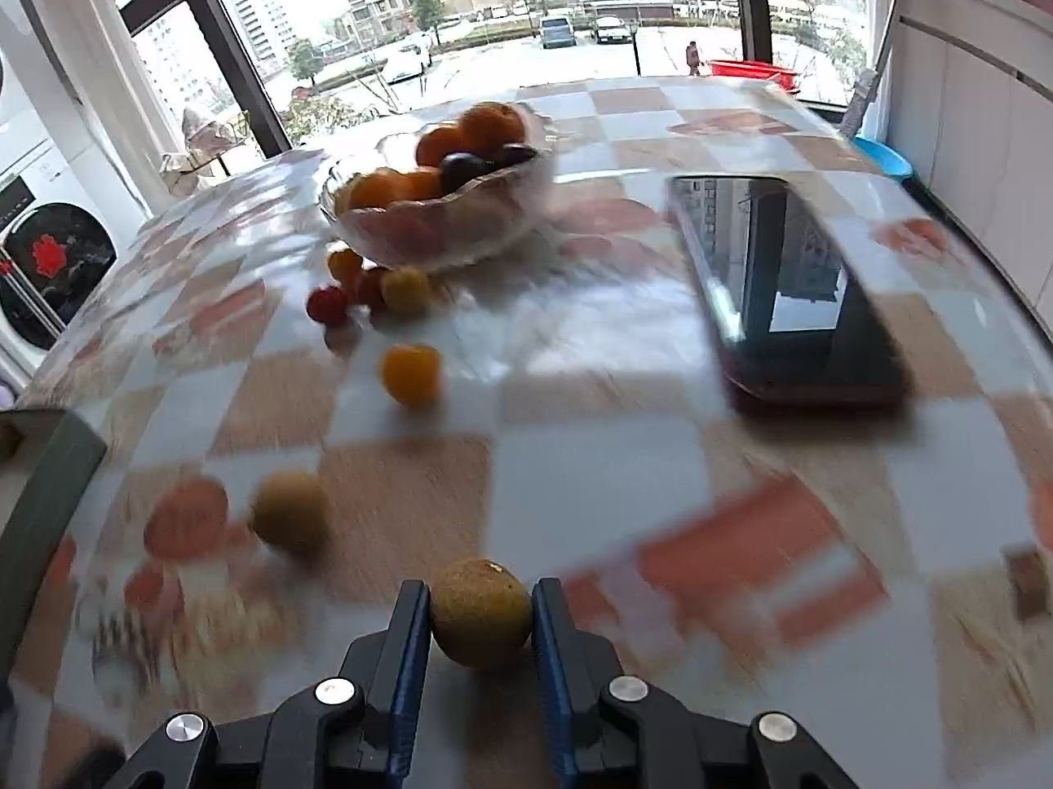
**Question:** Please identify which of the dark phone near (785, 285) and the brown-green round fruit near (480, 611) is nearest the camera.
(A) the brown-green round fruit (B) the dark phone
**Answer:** (A)

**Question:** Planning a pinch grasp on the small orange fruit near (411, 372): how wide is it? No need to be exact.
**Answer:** 2 centimetres

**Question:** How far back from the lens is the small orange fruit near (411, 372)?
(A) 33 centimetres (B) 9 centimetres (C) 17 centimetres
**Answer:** (C)

